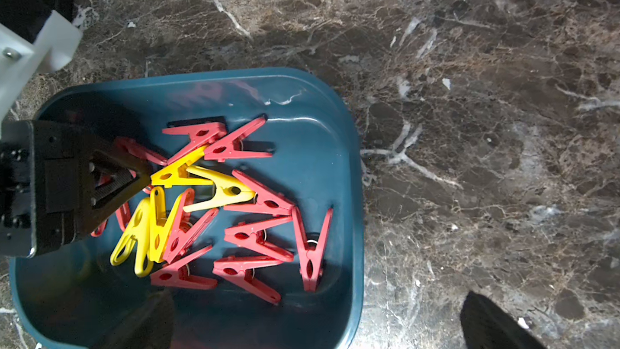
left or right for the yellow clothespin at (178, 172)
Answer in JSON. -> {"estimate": "left"}
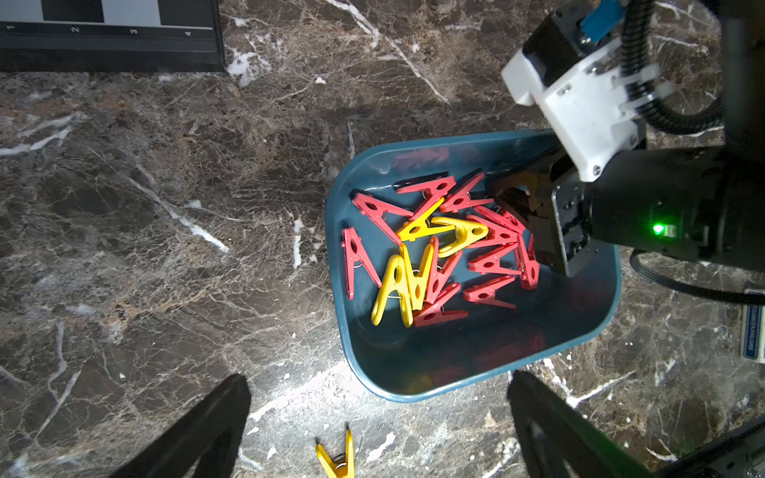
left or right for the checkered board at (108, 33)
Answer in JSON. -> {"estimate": "left"}
